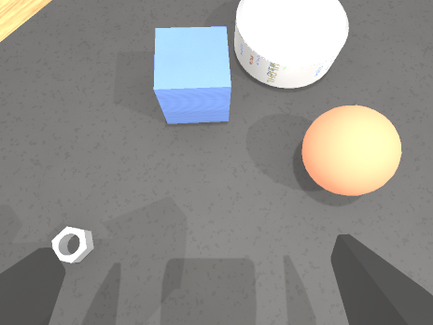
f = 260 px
camera-to-block at pixel (192, 74) distance:
0.160 meters
lens-to-can at pixel (289, 31) distance:
0.184 meters
distance camera to the nut at pixel (64, 240):
0.172 meters
depth to pixel (191, 7):
0.236 meters
distant one of pixel (78, 113), the ball at pixel (351, 151):
pixel (78, 113)
